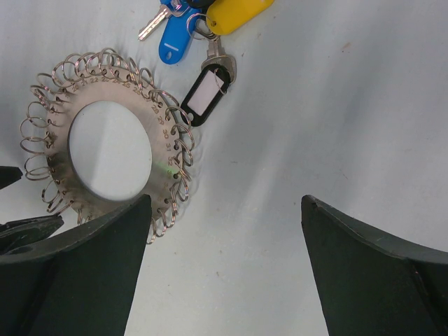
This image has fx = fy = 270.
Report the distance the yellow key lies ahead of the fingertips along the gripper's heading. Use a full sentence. Ignoring sideways offset, the yellow key is ahead of the fingertips along the tool axis by 10.6cm.
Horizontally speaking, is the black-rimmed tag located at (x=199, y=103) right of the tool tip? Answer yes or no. No.
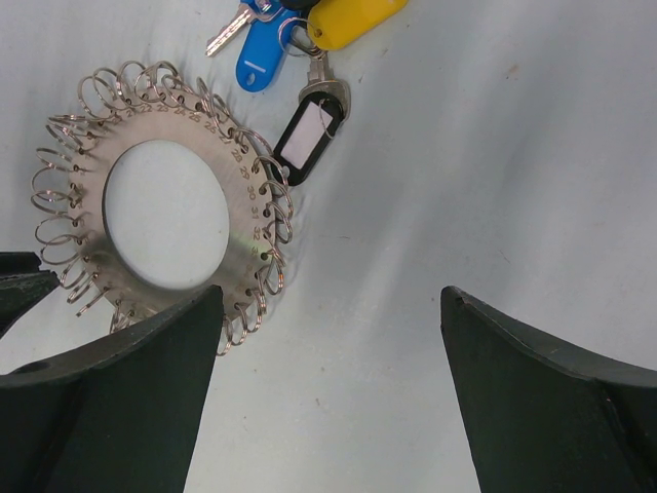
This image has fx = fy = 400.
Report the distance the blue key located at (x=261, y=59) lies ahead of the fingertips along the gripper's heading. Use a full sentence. Ignoring sideways offset, the blue key located at (x=261, y=59) is ahead of the fingertips along the tool axis by 10.8cm.
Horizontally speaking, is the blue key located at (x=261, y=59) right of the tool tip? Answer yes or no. No.
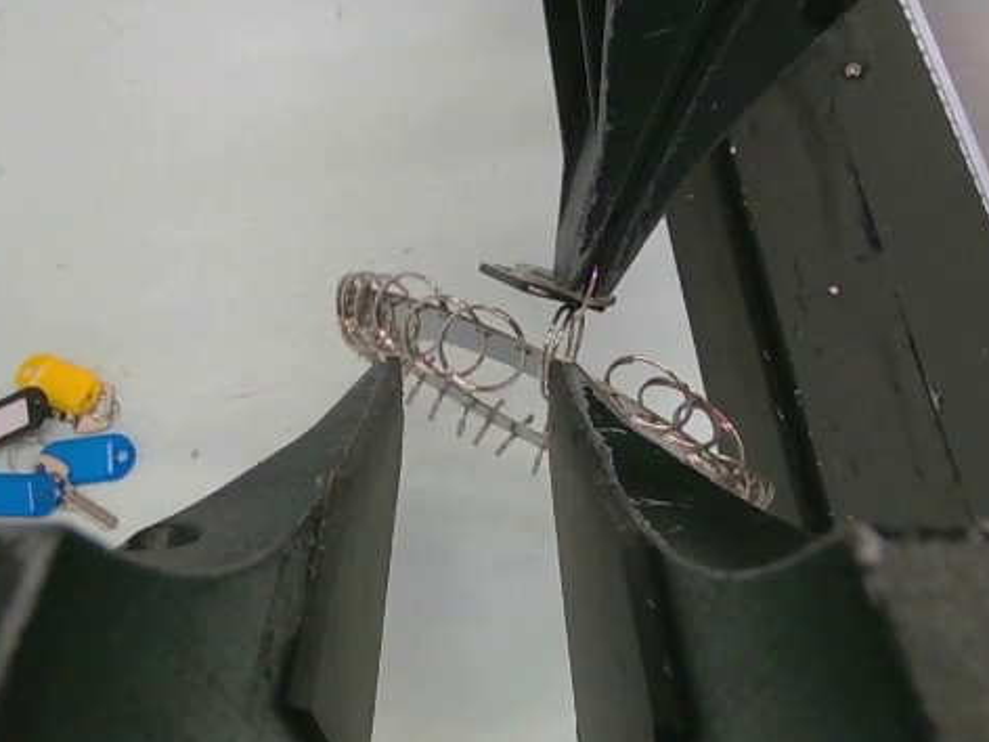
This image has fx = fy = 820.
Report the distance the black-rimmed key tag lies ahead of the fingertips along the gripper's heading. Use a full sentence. Ignoring sideways offset, the black-rimmed key tag is ahead of the fingertips along the tool axis by 11.8cm.
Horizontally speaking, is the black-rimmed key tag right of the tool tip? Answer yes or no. No.
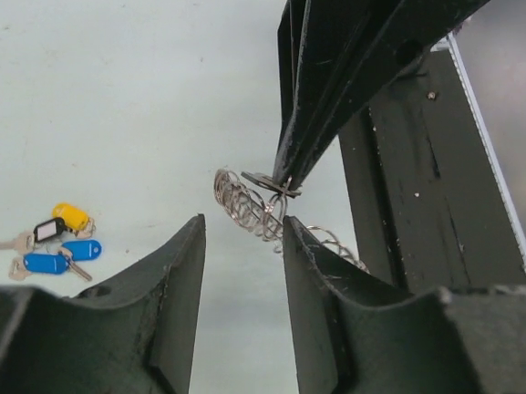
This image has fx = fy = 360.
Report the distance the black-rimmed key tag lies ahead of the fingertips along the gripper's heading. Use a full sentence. Ignoring sideways offset, the black-rimmed key tag is ahead of the fingertips along the tool axis by 12.6cm.
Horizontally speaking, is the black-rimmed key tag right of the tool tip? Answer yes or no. No.
